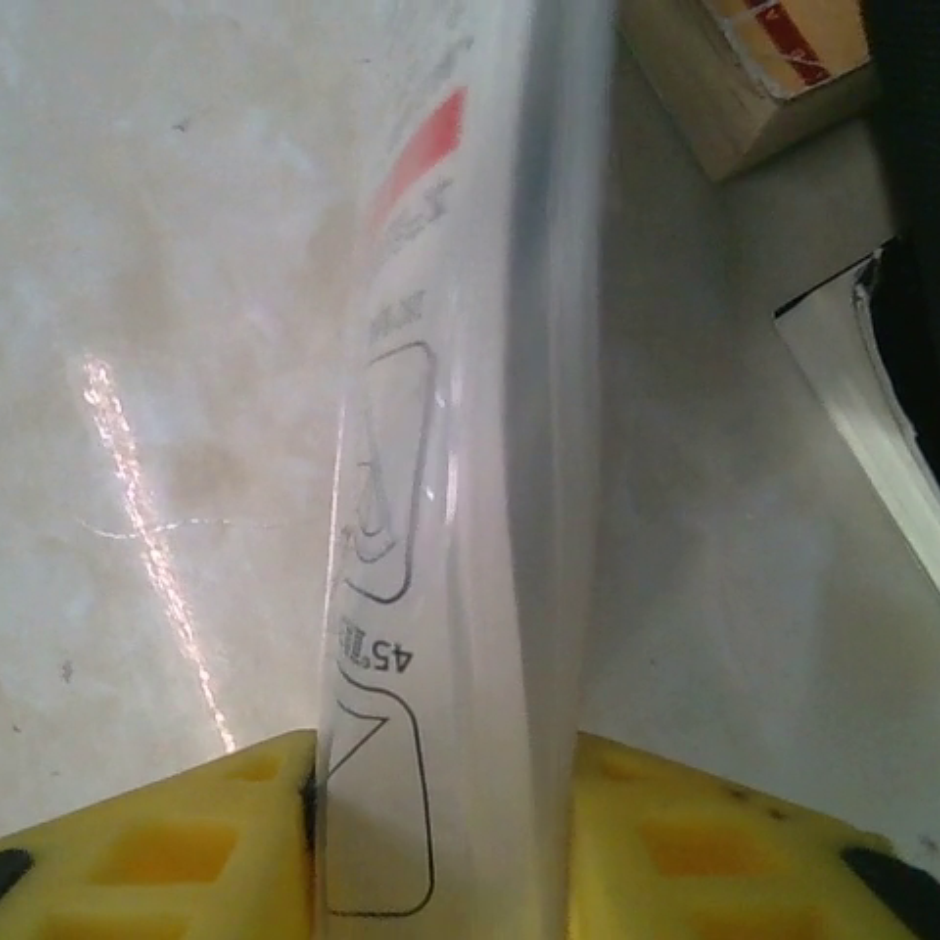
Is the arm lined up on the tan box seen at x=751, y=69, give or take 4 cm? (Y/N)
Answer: N
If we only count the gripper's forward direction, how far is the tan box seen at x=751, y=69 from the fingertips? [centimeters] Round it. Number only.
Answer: 6
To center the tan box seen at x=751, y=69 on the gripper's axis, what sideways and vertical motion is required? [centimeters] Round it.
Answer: right by 5 / up by 8
